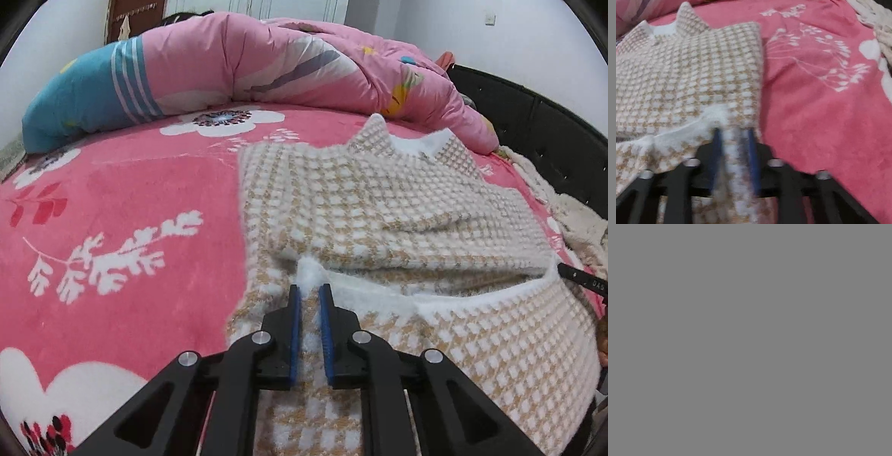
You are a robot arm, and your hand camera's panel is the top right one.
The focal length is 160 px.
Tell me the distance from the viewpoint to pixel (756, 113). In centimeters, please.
14.2 centimeters.
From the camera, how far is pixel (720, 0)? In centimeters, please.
50.3 centimeters.
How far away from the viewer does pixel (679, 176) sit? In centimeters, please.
6.9 centimeters.
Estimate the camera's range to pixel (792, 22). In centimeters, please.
28.2 centimeters.
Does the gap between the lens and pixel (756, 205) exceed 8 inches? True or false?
False.
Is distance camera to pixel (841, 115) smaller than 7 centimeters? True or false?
False.
